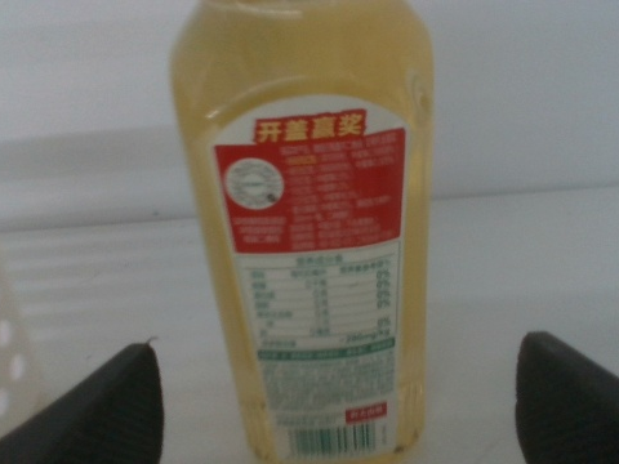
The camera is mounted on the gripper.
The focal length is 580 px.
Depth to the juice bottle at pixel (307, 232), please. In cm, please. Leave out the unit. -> 13.6
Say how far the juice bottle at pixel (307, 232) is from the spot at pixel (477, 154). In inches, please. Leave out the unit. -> 7.8
